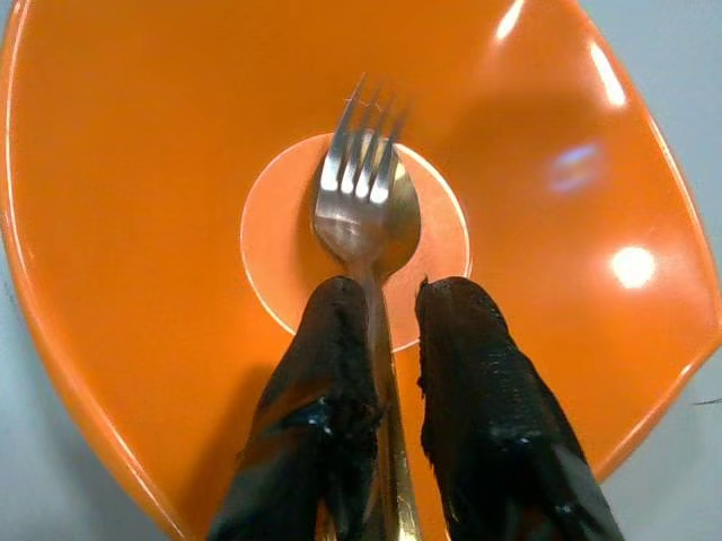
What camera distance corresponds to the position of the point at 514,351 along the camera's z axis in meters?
0.071

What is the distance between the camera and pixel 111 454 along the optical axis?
8.1 centimetres

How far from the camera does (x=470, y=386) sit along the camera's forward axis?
0.066m

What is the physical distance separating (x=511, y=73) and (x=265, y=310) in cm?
12.9

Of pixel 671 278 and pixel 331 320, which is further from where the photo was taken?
pixel 671 278

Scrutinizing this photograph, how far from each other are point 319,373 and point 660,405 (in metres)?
0.122

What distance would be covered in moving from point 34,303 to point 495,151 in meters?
0.159

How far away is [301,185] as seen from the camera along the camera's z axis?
0.158m

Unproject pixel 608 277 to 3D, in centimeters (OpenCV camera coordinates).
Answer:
(9.1, 0.4, 16.7)

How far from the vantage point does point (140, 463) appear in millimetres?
82

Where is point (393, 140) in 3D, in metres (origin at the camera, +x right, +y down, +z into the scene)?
(0.012, -0.046, 0.167)

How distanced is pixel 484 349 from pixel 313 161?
0.109 m

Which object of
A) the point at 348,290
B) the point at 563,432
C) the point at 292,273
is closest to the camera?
the point at 563,432

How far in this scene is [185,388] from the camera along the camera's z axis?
9.9 centimetres

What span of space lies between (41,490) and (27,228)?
65 mm

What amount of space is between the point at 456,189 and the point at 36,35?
5.67 inches

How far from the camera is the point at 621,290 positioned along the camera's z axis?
16.4 centimetres

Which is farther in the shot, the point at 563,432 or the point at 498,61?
the point at 498,61

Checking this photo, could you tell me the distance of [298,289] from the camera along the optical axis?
0.485 ft

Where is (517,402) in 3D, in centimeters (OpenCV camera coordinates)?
(2.2, 1.9, 6.3)

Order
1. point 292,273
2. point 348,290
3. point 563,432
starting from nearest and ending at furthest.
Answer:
point 563,432 < point 348,290 < point 292,273

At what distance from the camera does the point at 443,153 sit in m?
0.182

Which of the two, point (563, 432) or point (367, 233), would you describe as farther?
point (367, 233)
